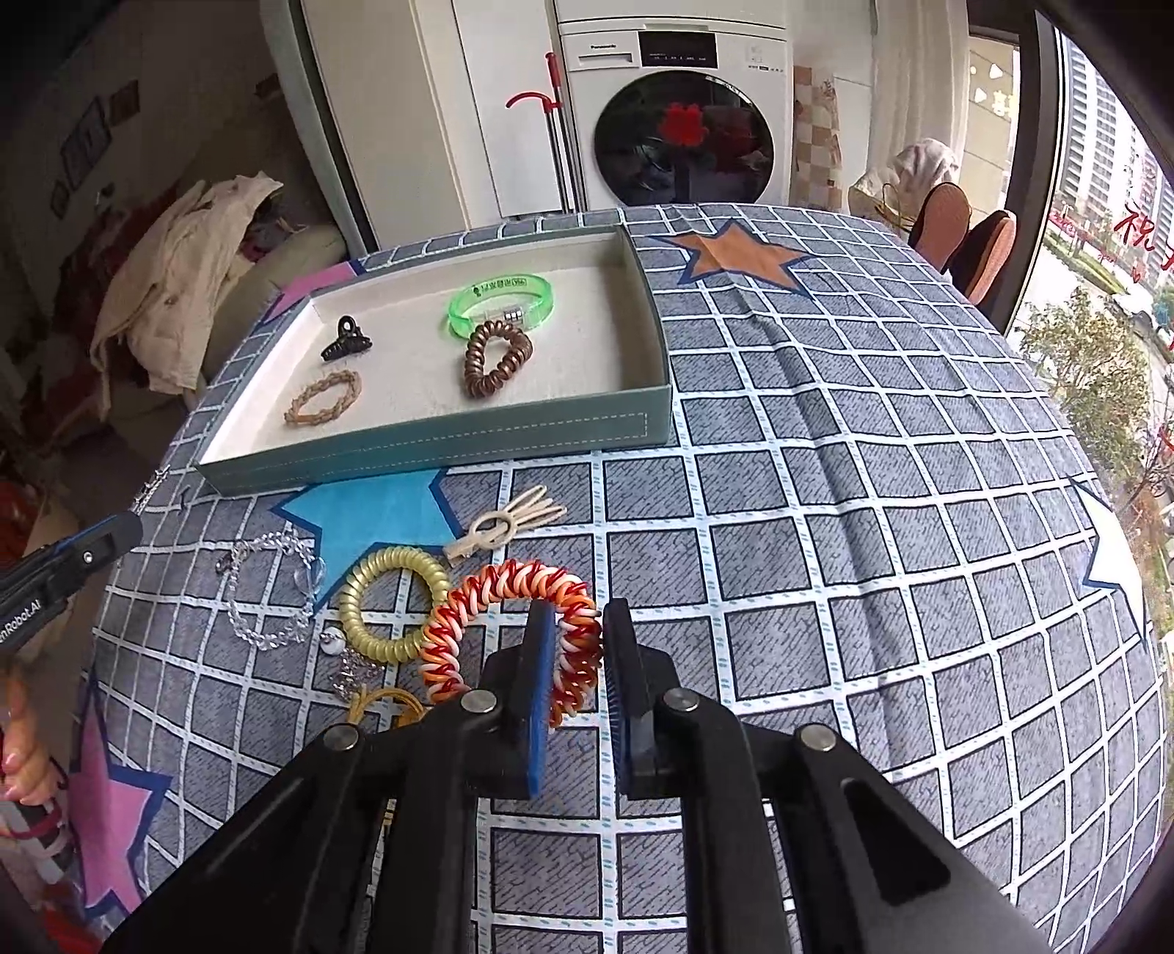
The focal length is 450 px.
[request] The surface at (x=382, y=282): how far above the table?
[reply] roughly 2.4 cm
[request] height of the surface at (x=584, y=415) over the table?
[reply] roughly 2.6 cm
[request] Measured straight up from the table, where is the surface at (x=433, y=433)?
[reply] roughly 2.6 cm
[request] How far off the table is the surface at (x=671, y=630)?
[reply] roughly 0.0 cm
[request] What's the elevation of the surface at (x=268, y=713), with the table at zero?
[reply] roughly 0.0 cm
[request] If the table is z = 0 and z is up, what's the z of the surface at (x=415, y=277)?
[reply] roughly 2.0 cm
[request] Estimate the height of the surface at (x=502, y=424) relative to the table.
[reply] roughly 2.6 cm
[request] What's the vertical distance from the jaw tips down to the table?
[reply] roughly 3.8 cm
